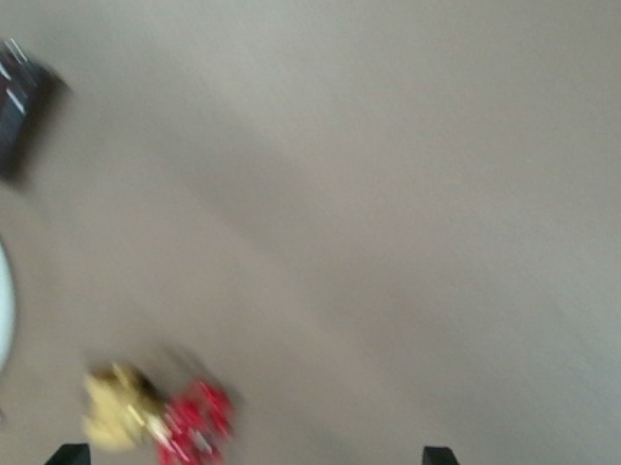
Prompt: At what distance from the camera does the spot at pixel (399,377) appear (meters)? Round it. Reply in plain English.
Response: Measured from the camera, the spot at pixel (399,377) is 0.28 meters away.

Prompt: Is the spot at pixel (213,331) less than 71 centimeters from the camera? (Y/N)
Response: Y.

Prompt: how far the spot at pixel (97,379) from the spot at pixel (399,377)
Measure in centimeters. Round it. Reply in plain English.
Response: The direct distance between the spot at pixel (97,379) and the spot at pixel (399,377) works out to 16 centimeters.

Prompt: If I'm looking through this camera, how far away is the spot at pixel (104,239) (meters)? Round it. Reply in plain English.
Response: From the viewpoint of this photo, the spot at pixel (104,239) is 0.29 meters away.

